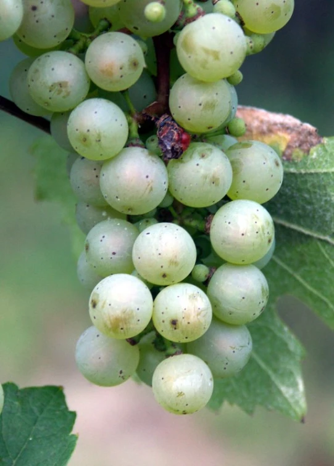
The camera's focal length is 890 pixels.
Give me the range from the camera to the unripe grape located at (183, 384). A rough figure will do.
Roughly 180 millimetres.
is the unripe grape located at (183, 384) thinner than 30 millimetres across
Yes.
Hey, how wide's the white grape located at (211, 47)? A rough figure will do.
Roughly 14 millimetres.
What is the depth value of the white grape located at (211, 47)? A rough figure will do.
Roughly 173 millimetres.
